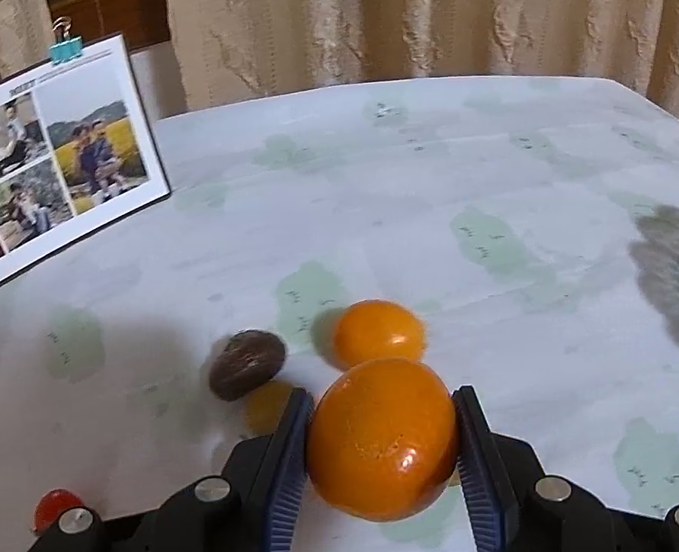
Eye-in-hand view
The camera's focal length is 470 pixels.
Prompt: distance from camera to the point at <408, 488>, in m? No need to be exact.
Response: 0.09 m

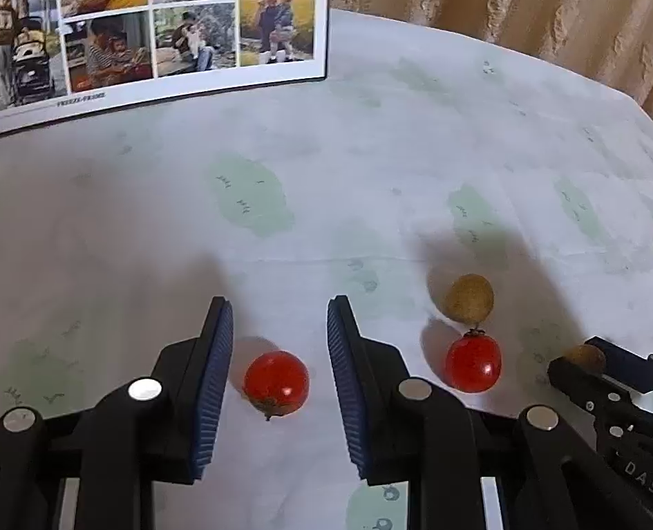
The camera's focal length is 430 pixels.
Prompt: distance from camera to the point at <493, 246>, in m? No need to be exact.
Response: 0.27 m

